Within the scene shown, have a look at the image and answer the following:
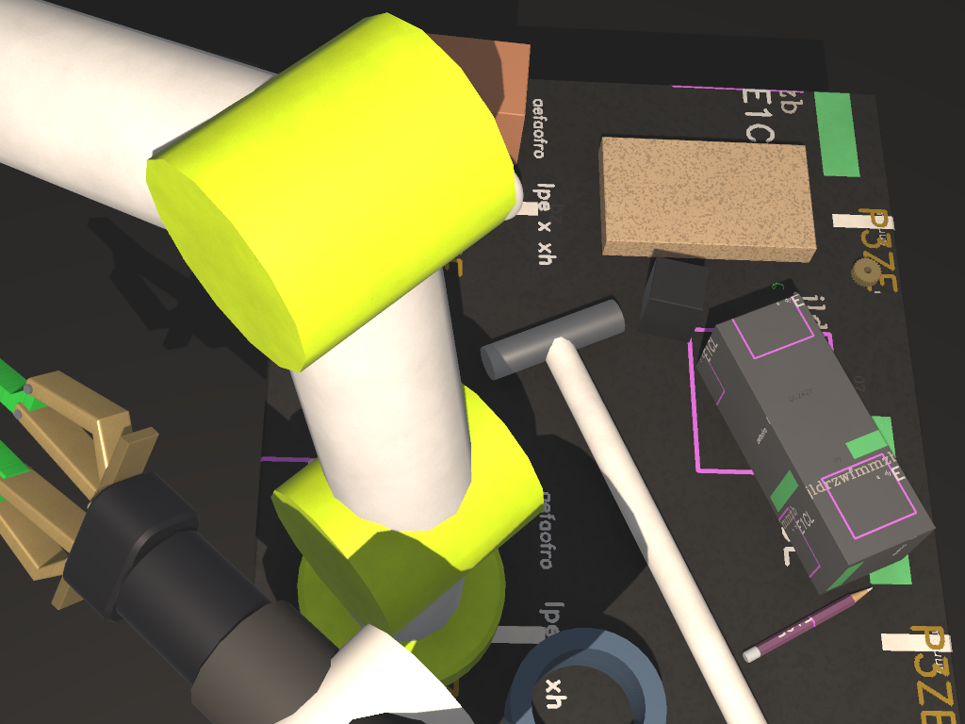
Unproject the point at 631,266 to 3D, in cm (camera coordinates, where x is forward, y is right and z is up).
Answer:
(117.5, 11.9, 7.6)

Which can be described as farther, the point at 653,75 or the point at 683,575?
the point at 653,75

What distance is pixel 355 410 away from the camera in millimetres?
712

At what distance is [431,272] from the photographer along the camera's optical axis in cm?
65.1

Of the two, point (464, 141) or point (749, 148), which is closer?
point (464, 141)

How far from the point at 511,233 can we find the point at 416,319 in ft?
1.695

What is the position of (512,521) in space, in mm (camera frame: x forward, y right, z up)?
(853, 17, -93)

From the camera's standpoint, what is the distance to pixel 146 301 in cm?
195.4

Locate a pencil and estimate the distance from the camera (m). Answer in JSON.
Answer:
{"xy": [803, 626], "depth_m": 1.050}

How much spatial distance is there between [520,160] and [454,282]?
127 millimetres

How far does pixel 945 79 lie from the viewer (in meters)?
2.206

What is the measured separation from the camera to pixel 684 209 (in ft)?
3.848

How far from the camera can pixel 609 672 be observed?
40.40 inches

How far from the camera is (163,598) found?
2.099ft

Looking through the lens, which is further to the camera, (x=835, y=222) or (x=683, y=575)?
(x=835, y=222)

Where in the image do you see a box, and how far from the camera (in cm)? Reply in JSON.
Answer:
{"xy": [705, 200], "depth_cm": 117.8}

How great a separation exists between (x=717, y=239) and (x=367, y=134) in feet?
2.012

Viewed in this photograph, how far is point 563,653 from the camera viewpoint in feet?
3.246

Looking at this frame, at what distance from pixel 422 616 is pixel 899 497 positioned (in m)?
0.346
